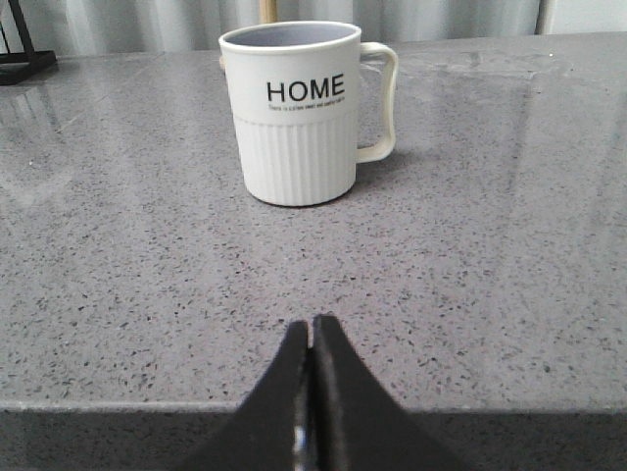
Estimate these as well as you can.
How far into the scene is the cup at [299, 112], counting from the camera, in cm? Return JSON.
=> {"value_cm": 26.7}
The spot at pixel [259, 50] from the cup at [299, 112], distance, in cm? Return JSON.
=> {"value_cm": 3.8}
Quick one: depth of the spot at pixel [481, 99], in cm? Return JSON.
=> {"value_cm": 47.0}
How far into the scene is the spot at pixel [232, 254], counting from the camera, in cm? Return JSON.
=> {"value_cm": 26.1}
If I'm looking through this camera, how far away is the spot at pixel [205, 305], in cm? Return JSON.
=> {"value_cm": 22.6}
